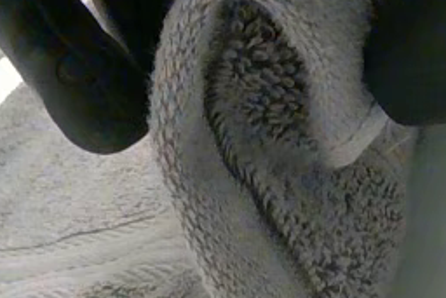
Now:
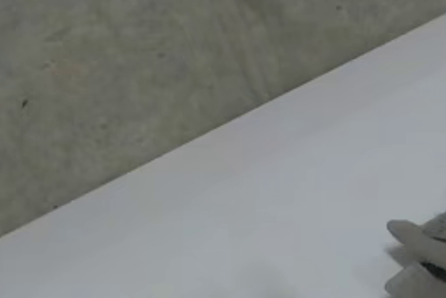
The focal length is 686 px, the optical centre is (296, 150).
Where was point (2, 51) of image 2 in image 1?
out of view
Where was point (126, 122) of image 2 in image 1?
out of view
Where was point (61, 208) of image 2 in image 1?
out of view
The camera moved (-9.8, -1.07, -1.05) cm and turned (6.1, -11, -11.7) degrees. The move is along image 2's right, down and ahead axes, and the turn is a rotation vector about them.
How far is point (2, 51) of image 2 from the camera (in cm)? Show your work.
Match in image 1: out of view, so can't triangulate
Estimated depth ≈ 60.1 cm
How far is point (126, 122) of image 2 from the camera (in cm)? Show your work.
Match in image 1: out of view, so can't triangulate
Estimated depth ≈ 65.2 cm
